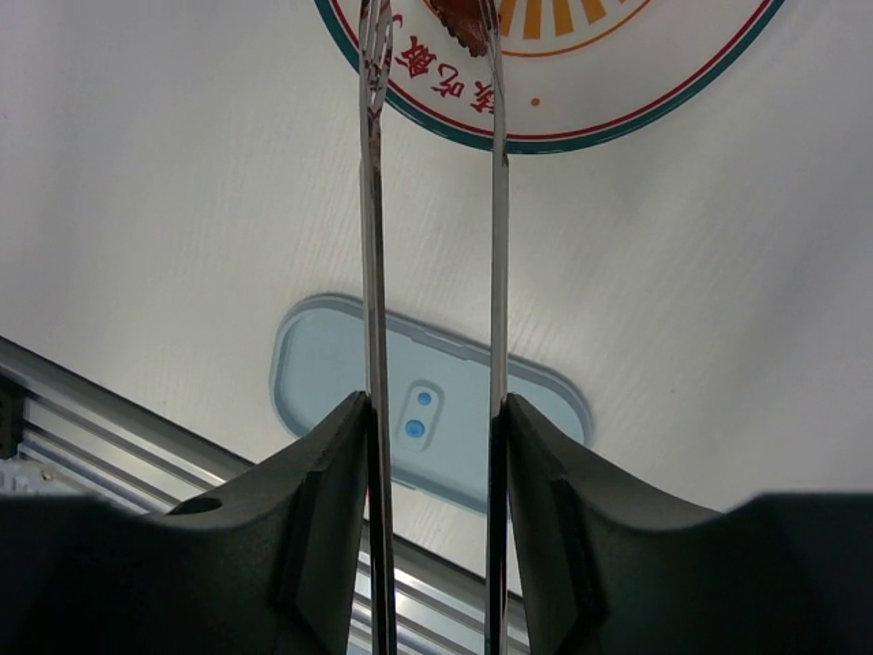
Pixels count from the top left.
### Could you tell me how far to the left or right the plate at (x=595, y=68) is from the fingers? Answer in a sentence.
The left-right offset of the plate with respect to the end effector is 67 millimeters right.

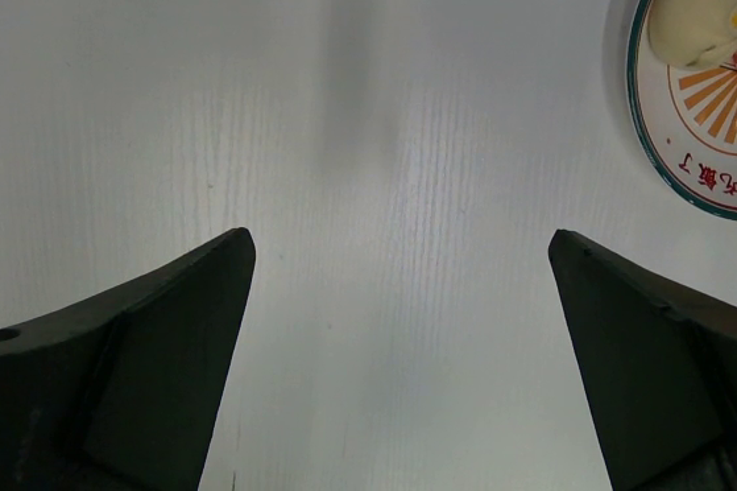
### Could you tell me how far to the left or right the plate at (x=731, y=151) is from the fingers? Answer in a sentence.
The left-right offset of the plate with respect to the end effector is 205 millimeters right.

